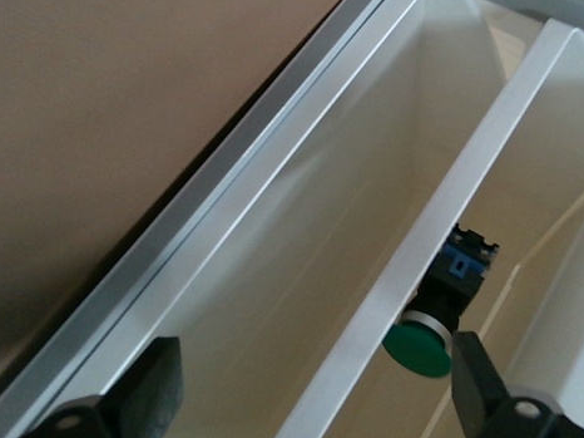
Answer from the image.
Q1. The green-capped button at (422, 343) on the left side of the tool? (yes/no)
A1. no

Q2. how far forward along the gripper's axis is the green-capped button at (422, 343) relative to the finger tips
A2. 5.6 cm

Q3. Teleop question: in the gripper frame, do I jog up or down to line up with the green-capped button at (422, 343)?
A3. down

